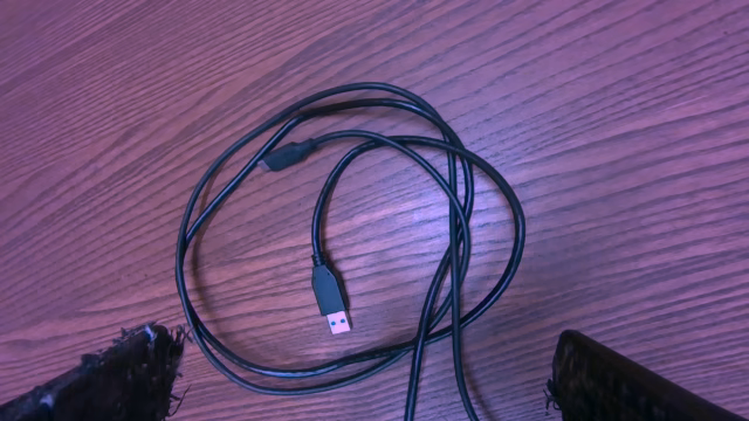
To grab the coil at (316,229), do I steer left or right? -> left
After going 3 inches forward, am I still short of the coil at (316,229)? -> yep
